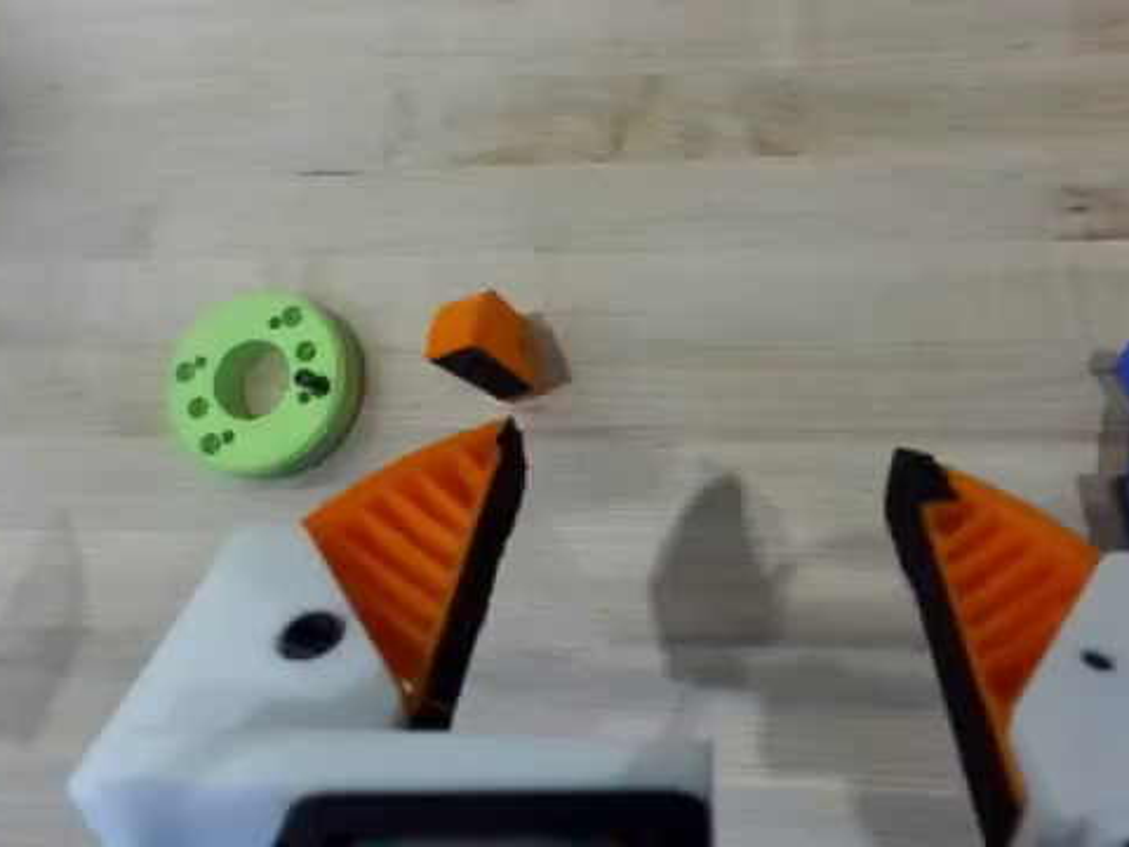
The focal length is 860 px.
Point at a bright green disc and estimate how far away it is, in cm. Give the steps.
Pixel: (257, 325)
Opposite edges: (168, 383), (361, 383)
Apparent size = 361 - 168 = 193 px
Actual size ~ 9.1 cm
Depth = focal length * actual size / apparent size = 860 * 9.1 / 193 = 40.5 cm
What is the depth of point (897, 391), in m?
0.382
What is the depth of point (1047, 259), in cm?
38.4
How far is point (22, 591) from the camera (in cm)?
41.6
